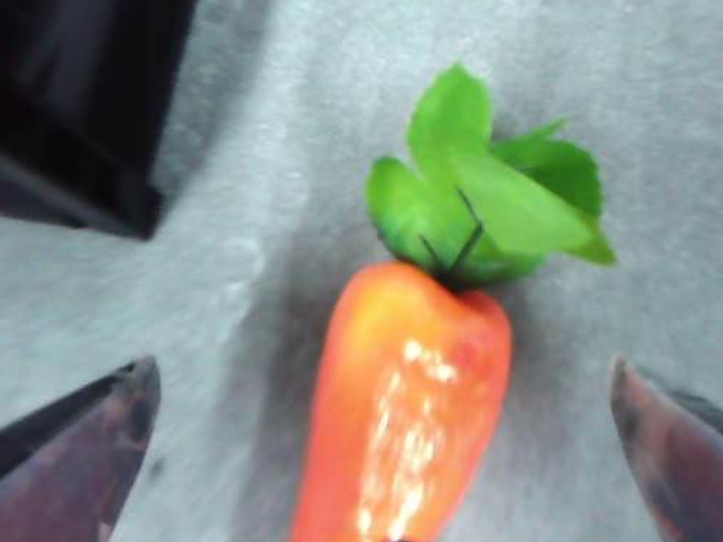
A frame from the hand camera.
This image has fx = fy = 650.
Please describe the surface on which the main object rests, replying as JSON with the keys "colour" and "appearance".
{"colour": "grey", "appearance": "mottled, with some lighter marks"}

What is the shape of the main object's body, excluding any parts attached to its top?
The body is elongated and rounded, with a broad, slightly indented top.

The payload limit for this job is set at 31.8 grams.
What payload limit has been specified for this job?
31.8 grams

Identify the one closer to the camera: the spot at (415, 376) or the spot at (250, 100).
The spot at (415, 376)

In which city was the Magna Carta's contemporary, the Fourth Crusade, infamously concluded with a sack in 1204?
Constantinople

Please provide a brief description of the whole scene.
A shiny orange artificial-looking carrot with green leaves lies on a grey surface. Two dark gripper fingers are visible at the lower left and lower right edges. Part of a black object appears in the upper left corner.

